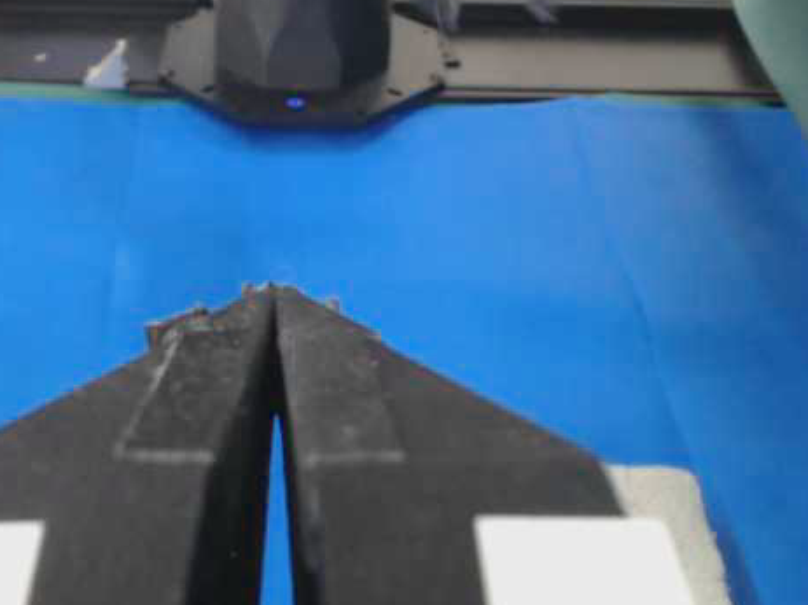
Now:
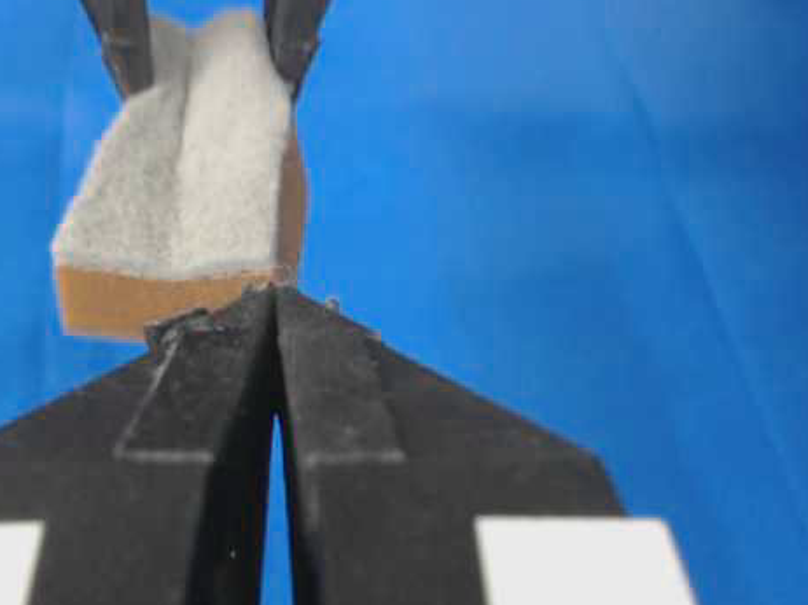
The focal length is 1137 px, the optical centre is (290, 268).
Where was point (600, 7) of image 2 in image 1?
[607, 213]
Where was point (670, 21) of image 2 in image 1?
[670, 231]
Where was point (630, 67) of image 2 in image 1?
[632, 267]
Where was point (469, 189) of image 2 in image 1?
[482, 360]
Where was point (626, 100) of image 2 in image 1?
[628, 296]
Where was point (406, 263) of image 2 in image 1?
hidden
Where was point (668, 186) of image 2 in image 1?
[663, 374]
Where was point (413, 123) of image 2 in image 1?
[433, 297]
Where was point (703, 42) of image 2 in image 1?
[699, 252]
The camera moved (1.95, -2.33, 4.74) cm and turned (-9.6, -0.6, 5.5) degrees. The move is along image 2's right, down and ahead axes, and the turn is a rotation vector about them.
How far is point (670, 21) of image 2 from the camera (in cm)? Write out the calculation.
Same point in image 1: (670, 231)
Lens distortion: small
With the camera's turn undone = (670, 231) rotated by (9.6, 0.6, -5.5) degrees = (677, -1)
Disparity in y = -1 - 21 = -22 px
Pixels from centre = -1 - 268 = -269 px
Depth = (focal length × move down - pixels from centre × move ahead) / disparity = (1137 × (-2.33) - (-269) × 4.74) / (-22) = (-2649.21 - (-1275.06)) / (-22) = -1374.15 / (-22) = 62.5 cm
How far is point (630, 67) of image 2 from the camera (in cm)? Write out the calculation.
Same point in image 1: (632, 267)
Lens distortion: small
With the camera's turn undone = (632, 267) rotated by (9.6, 0.6, -5.5) degrees = (640, 40)
Disparity in y = 40 - 67 = -27 px
Pixels from centre = 40 - 268 = -228 px
Depth = (focal length × move down - pixels from centre × move ahead) / disparity = (1137 × (-2.33) - (-228) × 4.74) / (-27) = (-2649.21 - (-1080.72)) / (-27) = -1568.49 / (-27) = 58.1 cm
